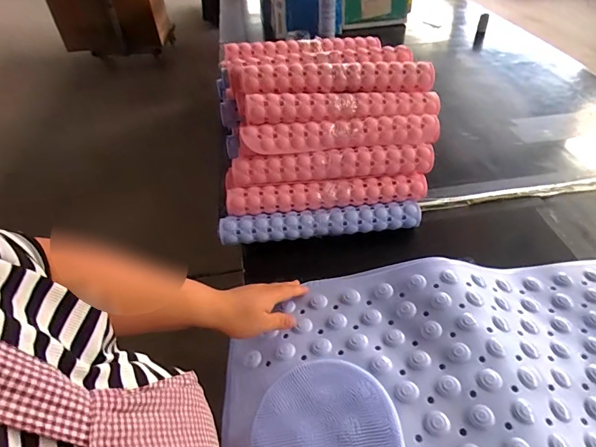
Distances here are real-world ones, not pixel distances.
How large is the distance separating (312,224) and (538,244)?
408 millimetres

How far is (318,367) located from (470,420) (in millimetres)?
186

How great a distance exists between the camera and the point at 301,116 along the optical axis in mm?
722

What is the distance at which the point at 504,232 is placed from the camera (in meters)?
0.742

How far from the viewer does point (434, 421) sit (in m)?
0.439

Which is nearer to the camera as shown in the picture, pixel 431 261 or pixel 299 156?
pixel 431 261

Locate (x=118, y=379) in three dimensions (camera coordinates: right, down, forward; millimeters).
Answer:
(-121, 106, 273)

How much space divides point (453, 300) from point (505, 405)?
0.142 metres

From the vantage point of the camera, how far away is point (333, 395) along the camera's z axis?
0.474 meters

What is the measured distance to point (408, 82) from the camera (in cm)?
74.8

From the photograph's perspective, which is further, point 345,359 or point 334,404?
point 345,359

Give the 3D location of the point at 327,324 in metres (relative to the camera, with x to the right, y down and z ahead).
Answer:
(0.044, 0.144, 0.557)

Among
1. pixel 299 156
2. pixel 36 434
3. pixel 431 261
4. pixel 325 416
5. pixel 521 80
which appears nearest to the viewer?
pixel 36 434

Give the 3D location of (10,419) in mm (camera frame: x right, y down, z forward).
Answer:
(-138, 94, 196)

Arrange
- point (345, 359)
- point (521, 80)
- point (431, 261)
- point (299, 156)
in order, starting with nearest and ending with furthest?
1. point (345, 359)
2. point (431, 261)
3. point (299, 156)
4. point (521, 80)

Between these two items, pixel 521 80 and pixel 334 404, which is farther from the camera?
pixel 521 80

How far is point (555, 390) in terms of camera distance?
17.91 inches

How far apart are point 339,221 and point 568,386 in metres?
0.416

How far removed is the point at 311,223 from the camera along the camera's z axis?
2.366 feet

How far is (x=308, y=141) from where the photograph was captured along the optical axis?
27.94 inches

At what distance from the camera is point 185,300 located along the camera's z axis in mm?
514

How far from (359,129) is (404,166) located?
108 millimetres

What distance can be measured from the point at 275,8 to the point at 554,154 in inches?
44.33
